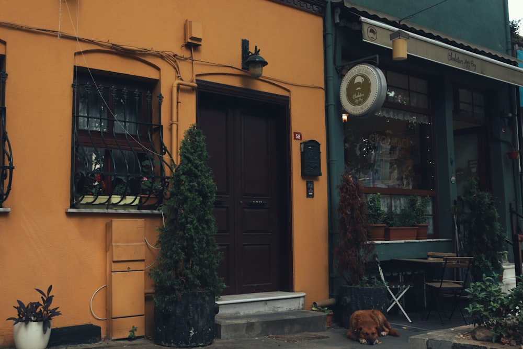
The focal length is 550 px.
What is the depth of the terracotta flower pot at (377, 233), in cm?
853.9
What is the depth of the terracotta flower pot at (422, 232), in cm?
932.0
